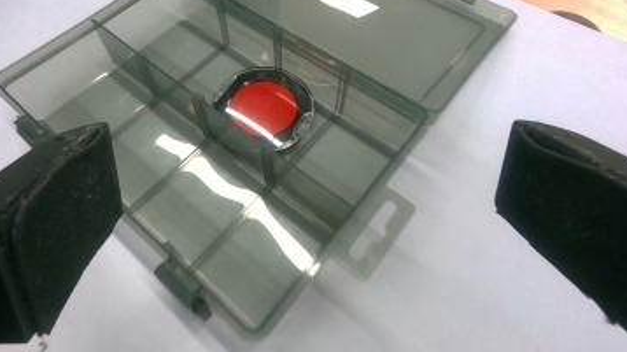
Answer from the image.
**To pick up the red button, how wide is it across?**
4.0 cm

**Compute the depth of the red button in camera coordinates.**
23.3 cm

